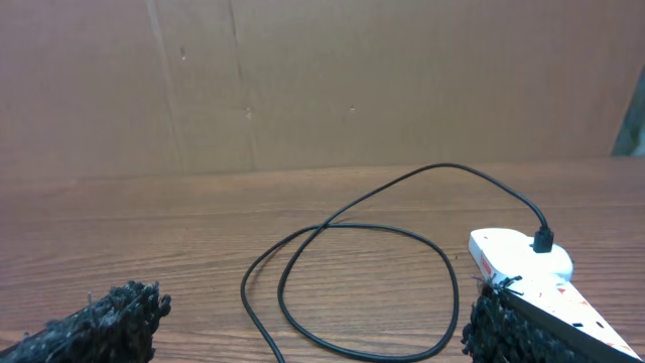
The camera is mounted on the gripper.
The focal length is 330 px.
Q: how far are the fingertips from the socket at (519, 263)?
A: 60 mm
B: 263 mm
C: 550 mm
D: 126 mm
B
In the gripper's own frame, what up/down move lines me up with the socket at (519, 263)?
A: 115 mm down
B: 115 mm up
A
